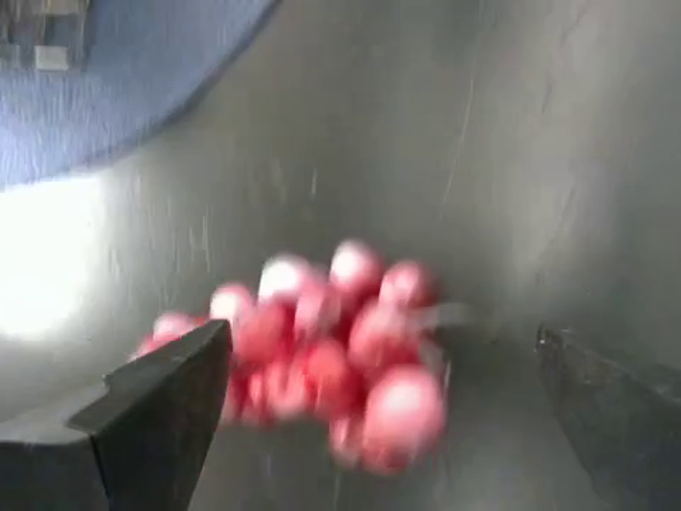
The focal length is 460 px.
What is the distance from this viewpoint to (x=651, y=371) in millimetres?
77

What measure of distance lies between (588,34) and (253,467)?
0.21 meters

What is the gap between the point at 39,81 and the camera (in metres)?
0.23

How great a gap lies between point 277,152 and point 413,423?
13.0 centimetres

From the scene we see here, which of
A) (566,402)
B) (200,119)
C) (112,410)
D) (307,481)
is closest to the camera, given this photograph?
(112,410)

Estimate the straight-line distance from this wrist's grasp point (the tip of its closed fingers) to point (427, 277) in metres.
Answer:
0.07

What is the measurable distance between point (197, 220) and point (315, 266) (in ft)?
0.19

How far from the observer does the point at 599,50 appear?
164 millimetres

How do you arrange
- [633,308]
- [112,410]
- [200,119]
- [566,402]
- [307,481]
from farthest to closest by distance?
[200,119] > [307,481] > [633,308] > [566,402] > [112,410]

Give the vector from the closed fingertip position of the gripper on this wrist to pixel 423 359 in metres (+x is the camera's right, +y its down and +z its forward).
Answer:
(0.010, 0.007, 0.009)

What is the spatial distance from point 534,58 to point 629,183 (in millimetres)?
57

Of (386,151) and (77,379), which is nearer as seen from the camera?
(386,151)

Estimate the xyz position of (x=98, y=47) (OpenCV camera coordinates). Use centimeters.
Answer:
(-11.8, -10.1, 22.4)

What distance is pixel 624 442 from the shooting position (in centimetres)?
7.7

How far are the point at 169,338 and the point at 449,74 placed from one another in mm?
148

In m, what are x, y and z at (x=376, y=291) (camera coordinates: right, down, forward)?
(0.012, 0.012, 0.148)

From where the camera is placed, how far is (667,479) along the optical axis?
0.07 m

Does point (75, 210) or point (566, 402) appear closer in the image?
point (566, 402)

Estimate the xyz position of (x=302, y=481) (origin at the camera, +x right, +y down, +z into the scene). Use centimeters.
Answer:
(-1.5, 9.0, 18.1)

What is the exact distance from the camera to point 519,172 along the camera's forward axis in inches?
6.63

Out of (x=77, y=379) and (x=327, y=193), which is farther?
(x=77, y=379)

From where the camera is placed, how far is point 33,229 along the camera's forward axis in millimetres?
228

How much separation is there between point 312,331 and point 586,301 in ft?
0.32

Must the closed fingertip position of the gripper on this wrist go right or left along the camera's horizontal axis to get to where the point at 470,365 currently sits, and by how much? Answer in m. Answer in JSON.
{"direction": "right", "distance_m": 0.036}

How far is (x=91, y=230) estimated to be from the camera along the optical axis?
0.716ft

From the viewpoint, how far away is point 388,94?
184mm

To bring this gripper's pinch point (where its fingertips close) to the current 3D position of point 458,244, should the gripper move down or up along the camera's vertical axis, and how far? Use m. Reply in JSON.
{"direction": "up", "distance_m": 0.024}
